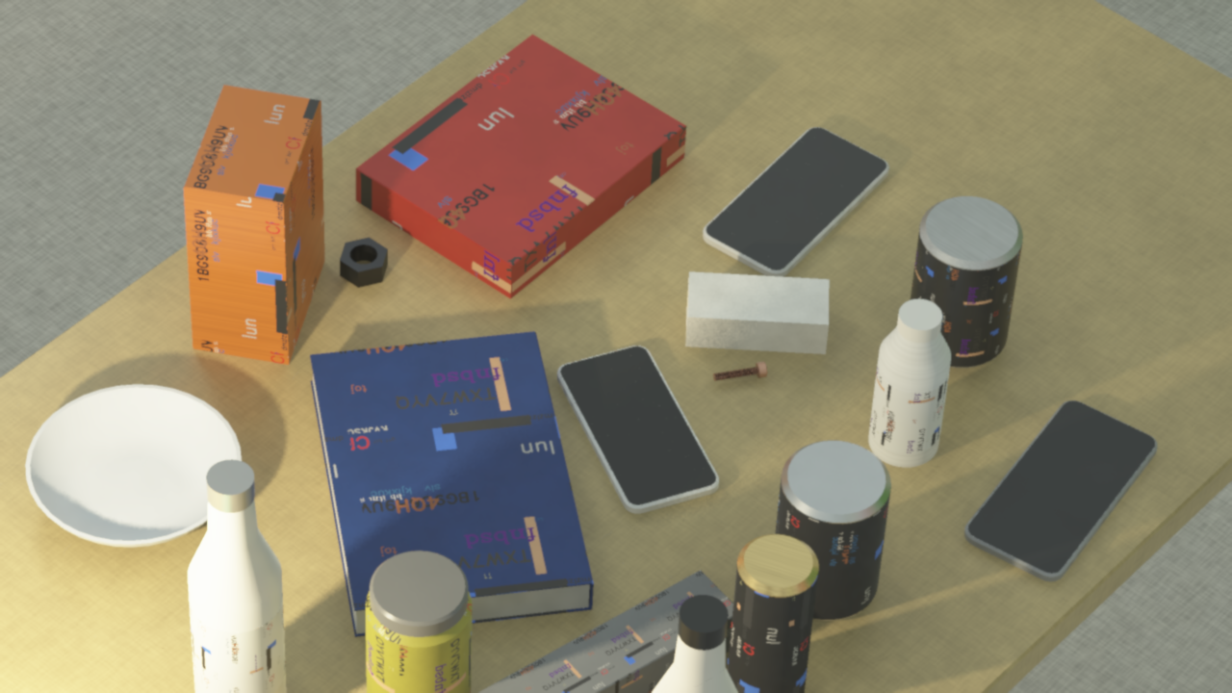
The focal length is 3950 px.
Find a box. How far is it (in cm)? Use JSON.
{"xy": [255, 223], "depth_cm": 274.8}
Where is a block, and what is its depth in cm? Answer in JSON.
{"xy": [757, 313], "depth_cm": 285.8}
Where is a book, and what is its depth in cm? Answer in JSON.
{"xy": [452, 471], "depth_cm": 274.5}
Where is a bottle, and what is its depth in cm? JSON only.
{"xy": [911, 387], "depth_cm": 274.2}
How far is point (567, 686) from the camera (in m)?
2.606
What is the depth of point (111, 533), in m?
2.723
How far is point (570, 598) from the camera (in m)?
2.690
